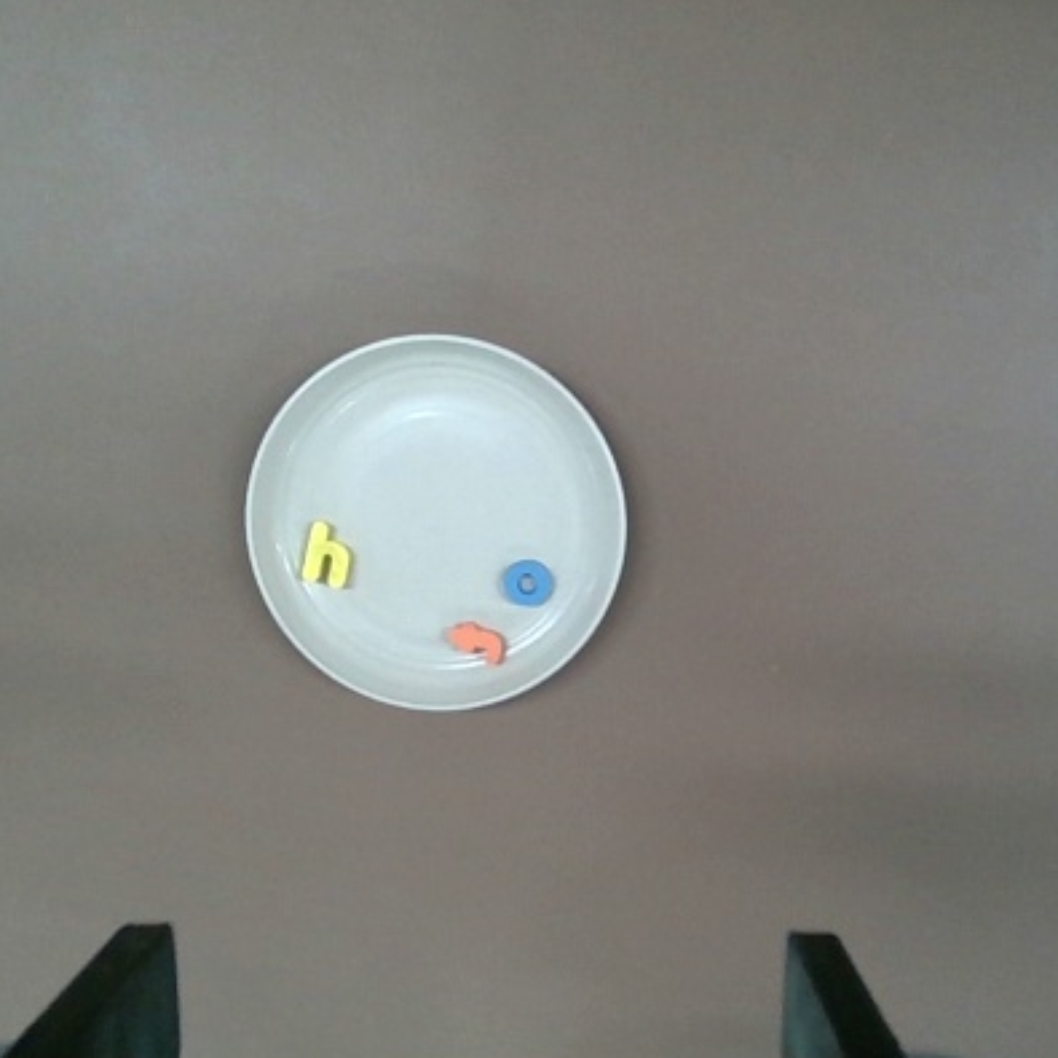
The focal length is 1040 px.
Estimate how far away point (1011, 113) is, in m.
0.515
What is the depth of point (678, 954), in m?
0.608
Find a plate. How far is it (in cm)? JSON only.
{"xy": [435, 491], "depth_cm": 55.7}
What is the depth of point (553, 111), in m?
0.523
